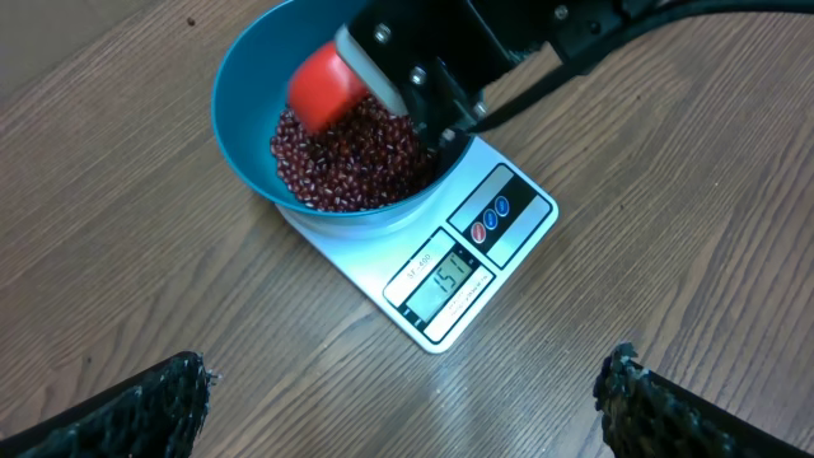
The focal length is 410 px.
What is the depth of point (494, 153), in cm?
32.9
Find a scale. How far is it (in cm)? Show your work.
Position in the image: (430, 260)
Opposite edges: (356, 285), (484, 143)
Span in the image = √((484 - 356)² + (285 - 143)²) = 191 px
Actual span ≈ 15.0 cm
Distance from the camera = focal length × actual span / span in the image = 410 × 15.0 / 191 = 32.2 cm
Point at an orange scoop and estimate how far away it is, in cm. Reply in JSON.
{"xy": [326, 88], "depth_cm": 20.2}
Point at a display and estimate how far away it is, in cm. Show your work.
Position in the image: (448, 277)
Opposite edges: (415, 314), (462, 260)
Span in the image = √((462 - 415)² + (314 - 260)²) = 72 px
Actual span ≈ 5.2 cm
Distance from the camera = focal length × actual span / span in the image = 410 × 5.2 / 72 = 29.6 cm
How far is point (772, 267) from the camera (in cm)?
32.2
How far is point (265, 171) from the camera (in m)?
0.29
